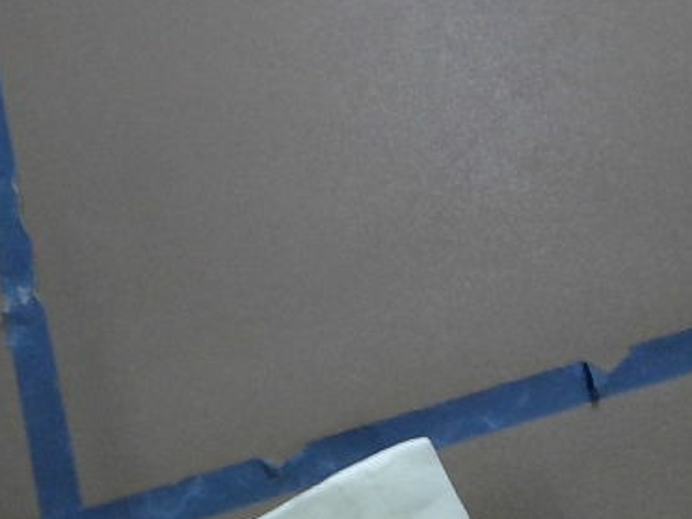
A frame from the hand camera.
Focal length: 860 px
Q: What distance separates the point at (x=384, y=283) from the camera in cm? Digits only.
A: 21.1
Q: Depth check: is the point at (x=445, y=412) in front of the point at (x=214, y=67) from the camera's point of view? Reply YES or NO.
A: YES
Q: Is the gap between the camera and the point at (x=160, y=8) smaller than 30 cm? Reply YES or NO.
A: YES
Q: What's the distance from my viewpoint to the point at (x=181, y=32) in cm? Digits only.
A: 24.2
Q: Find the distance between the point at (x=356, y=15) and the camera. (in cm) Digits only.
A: 24.2
